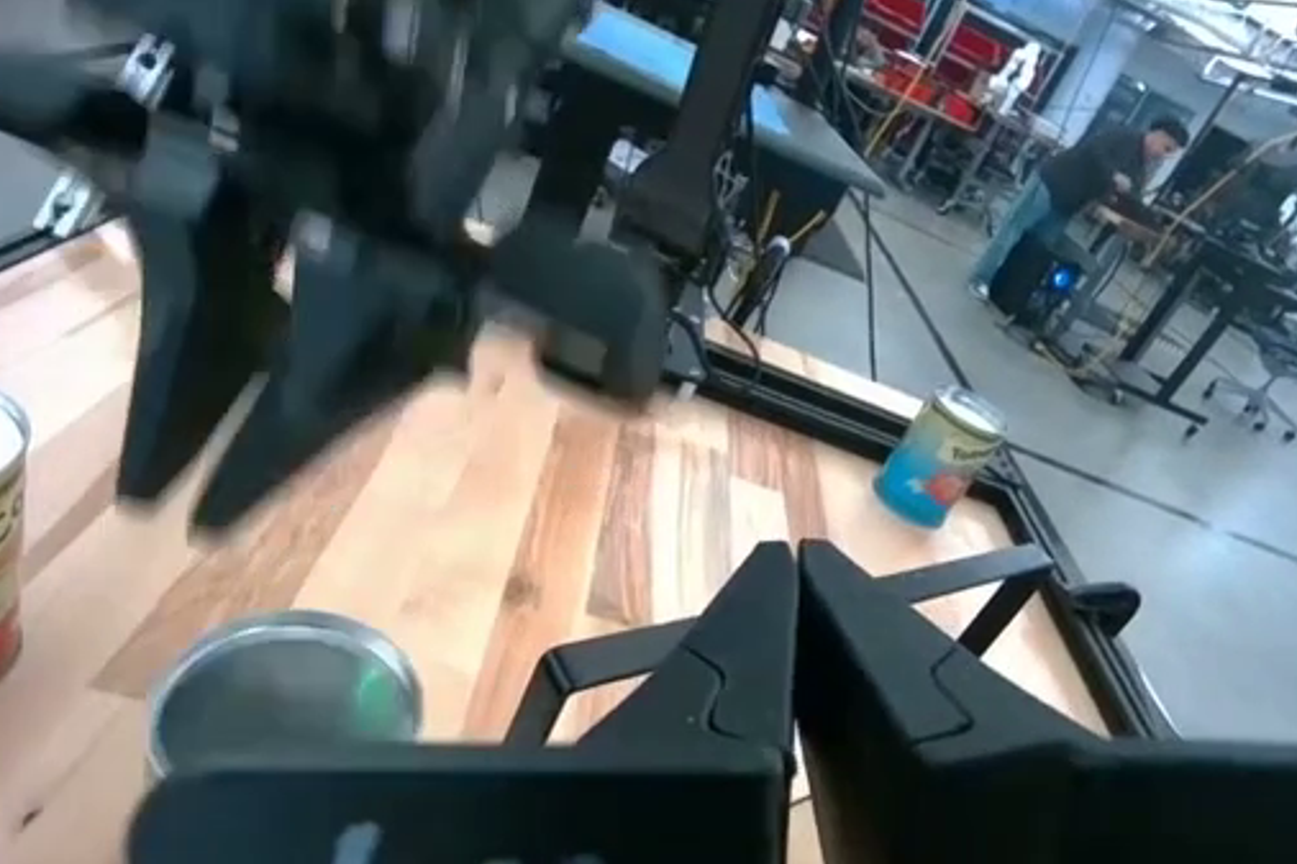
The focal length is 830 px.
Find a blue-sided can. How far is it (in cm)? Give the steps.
Location: (947, 447)
Edge pixels: (901, 513), (980, 399)
Span in pixels = √((980 - 901)² + (513 - 399)²) = 139 px
Actual span ≈ 11.0 cm
Depth = focal length · actual span / span in pixels = 830 · 11.0 / 139 = 65.7 cm
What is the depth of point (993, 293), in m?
5.200
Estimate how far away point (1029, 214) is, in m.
5.021
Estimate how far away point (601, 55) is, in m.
1.008
